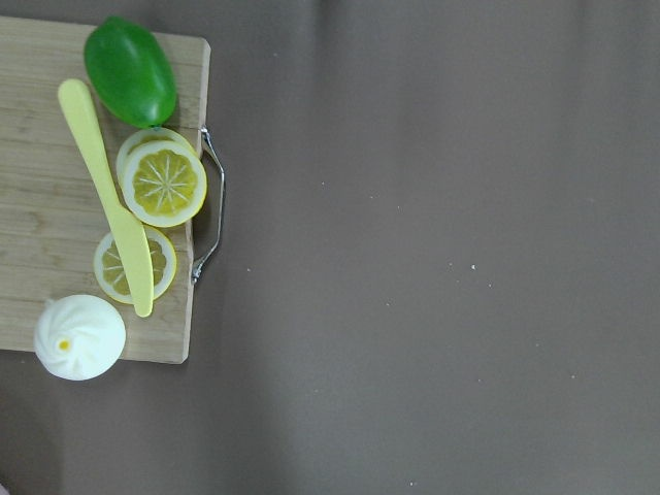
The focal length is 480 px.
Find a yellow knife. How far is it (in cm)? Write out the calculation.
Location: (74, 97)
Edges: (70, 79), (152, 304)
Apparent span = √((152 - 70)² + (304 - 79)²) = 239 px
True span ≈ 16.9 cm
Distance = focal length · true span / apparent span = 480 · 16.9 / 239 = 33.9 cm
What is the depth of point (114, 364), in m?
0.371
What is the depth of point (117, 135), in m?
0.344
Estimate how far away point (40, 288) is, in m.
0.350
